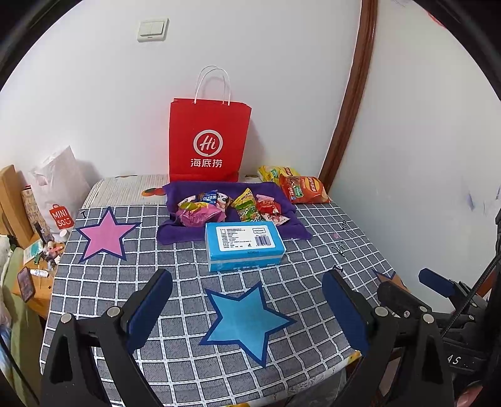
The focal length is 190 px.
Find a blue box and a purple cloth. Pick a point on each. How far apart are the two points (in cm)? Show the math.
Blue box: pixel (235, 245), depth ≈ 36.9 cm
Purple cloth: pixel (169, 232), depth ≈ 39.9 cm
Offset in the image plane ≈ 15.0 cm
Depth offset = 39.9 − 36.9 = 3.0 cm
Distance = √(offset in the image plane² + depth offset²) = √(15.0² + 3.0²) = 15.3 cm
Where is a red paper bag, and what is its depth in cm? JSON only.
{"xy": [207, 132], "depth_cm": 49.0}
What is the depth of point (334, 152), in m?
0.793
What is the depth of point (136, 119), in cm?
48.5
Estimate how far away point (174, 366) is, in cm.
20.9
